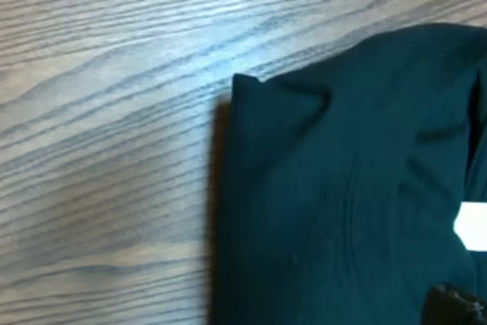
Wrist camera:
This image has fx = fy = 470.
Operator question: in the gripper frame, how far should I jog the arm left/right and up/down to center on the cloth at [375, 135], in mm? right: 81 millimetres, then down: 24 millimetres
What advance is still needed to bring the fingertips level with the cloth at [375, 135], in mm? 125 millimetres
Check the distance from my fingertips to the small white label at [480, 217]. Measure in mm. 215 millimetres
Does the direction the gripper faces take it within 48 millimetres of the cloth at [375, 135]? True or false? false
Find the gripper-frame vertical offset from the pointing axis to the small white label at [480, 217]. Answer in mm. down: 77 millimetres
